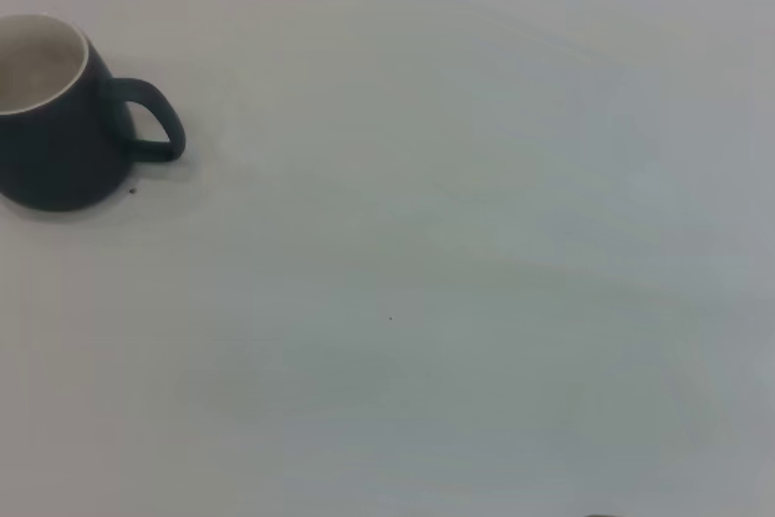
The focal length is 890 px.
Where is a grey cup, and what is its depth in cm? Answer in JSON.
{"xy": [58, 120], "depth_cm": 49.9}
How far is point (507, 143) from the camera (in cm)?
59.9
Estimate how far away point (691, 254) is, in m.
0.56
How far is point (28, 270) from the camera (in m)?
0.54
